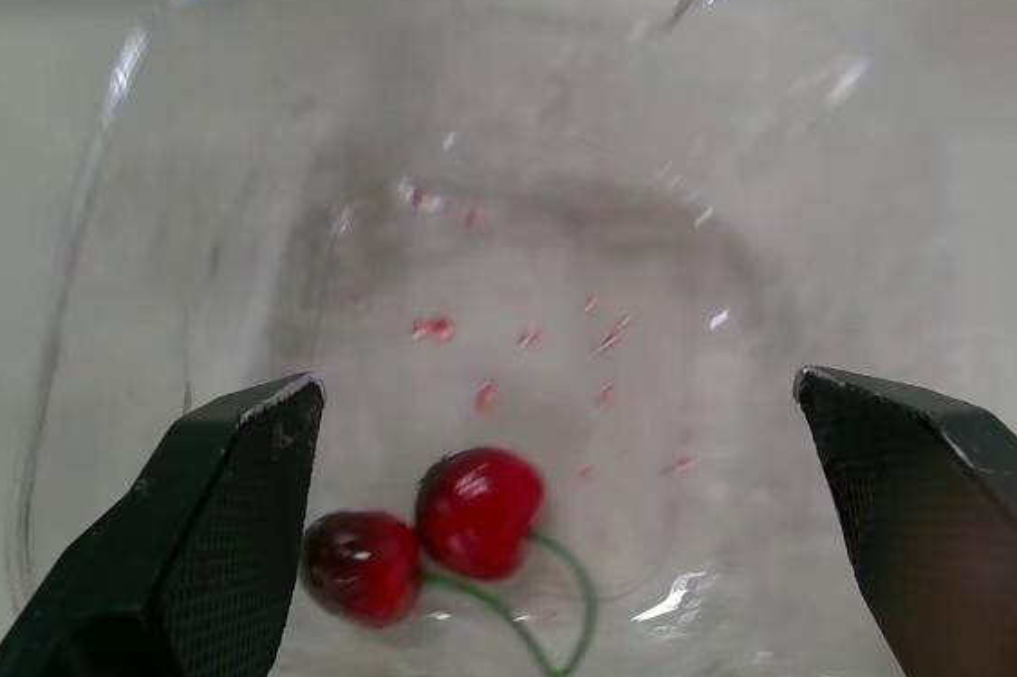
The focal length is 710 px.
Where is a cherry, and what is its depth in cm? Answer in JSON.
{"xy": [360, 555], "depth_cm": 15.7}
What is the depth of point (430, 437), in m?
0.18
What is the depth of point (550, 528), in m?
0.17
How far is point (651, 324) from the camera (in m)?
0.18
